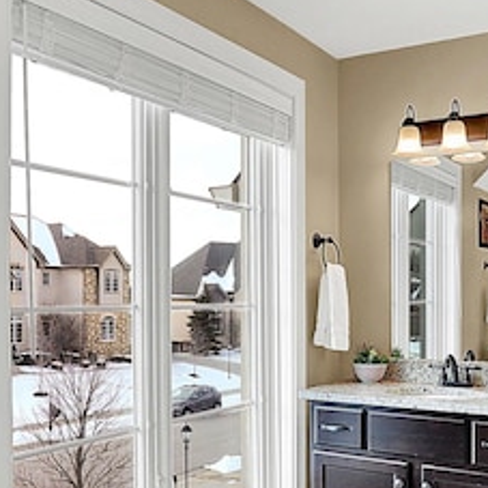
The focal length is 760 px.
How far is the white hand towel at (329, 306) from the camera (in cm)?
349.0
